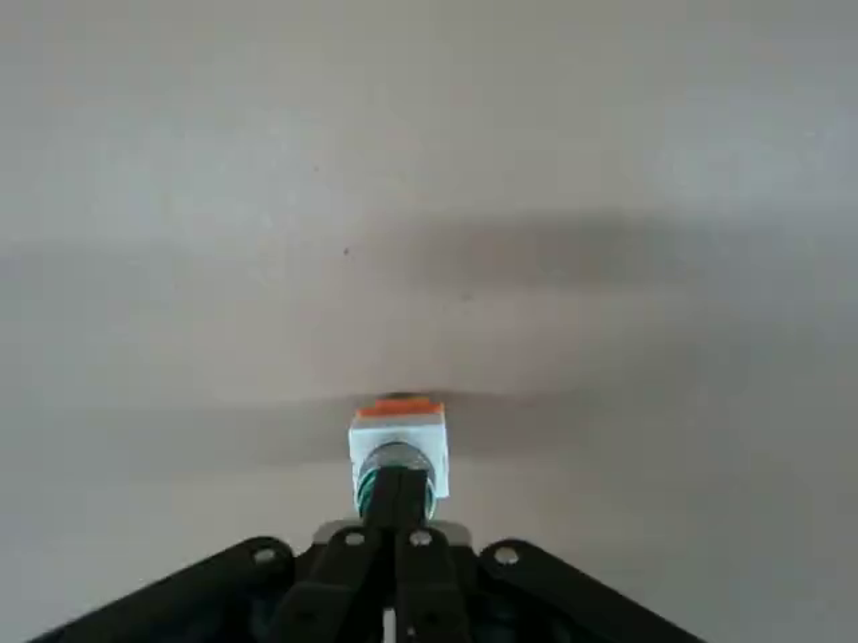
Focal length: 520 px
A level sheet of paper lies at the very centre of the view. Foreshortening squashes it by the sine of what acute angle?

~80 deg.

